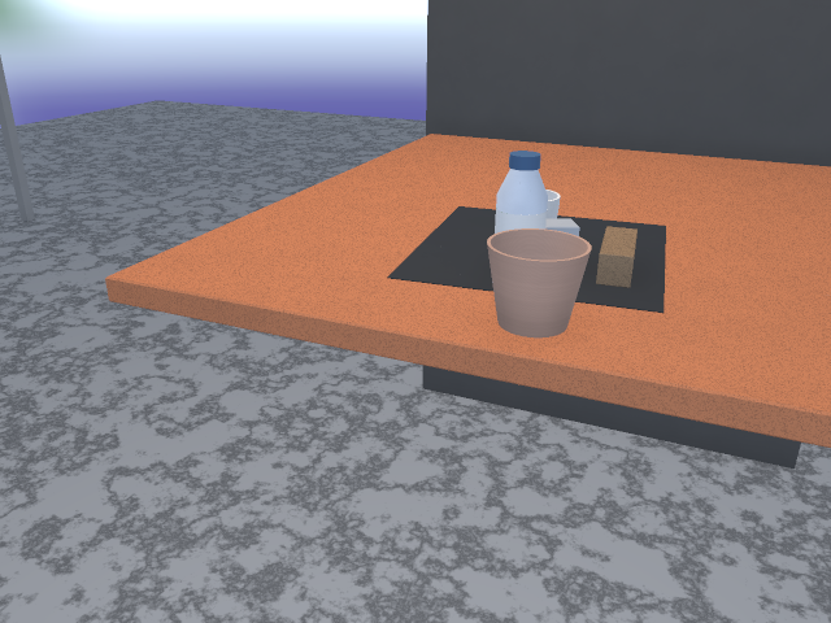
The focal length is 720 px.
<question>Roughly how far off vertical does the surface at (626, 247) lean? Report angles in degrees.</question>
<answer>90</answer>
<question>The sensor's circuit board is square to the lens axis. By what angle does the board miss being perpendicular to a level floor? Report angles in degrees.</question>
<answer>24</answer>
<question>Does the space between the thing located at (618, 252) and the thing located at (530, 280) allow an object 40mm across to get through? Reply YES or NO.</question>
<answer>YES</answer>
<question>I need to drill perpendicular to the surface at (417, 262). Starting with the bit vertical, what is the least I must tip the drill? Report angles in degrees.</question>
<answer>0</answer>
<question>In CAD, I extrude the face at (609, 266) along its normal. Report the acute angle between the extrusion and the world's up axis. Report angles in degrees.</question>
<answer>90</answer>
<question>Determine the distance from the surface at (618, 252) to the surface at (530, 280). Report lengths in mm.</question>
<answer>177</answer>
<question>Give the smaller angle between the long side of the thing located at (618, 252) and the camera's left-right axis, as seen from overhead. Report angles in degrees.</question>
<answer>72</answer>
